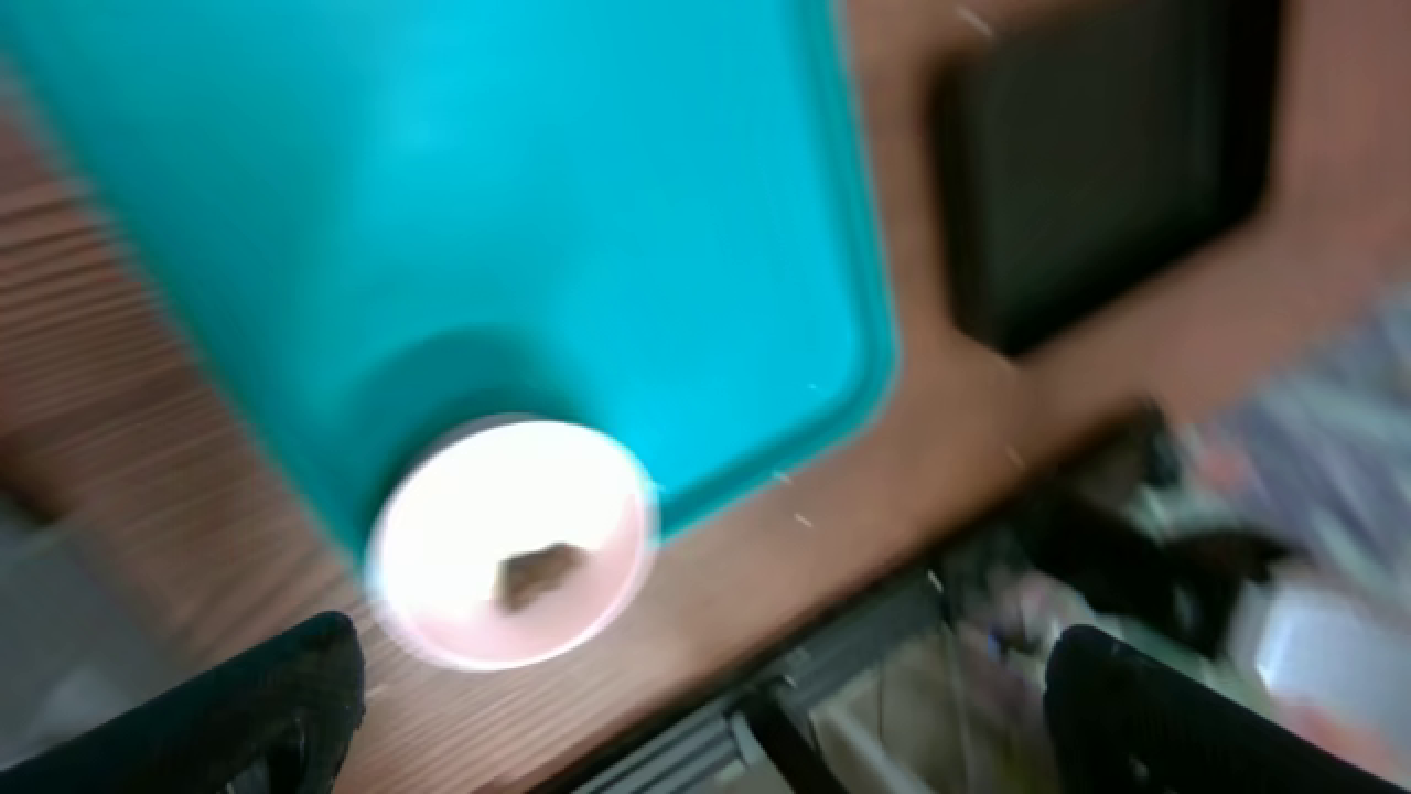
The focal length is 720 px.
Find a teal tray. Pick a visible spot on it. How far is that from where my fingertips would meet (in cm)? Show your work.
Where the fingertips would meet: pixel (701, 653), depth ≈ 9.5 cm
Teal tray: pixel (481, 208), depth ≈ 30.5 cm
Forward = object depth − fingertip depth = 30.5 − 9.5 = 21.0 cm
Right of the fingertips ≈ -9.6 cm
Down from the fingertips ≈ -11.5 cm
Total distance = √(forward² + right² + down²) = √(21.0² + (-9.6)² + (-11.5)²) = 25.8 cm
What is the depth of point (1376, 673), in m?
0.329
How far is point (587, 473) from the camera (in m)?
0.344
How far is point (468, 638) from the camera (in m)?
0.323
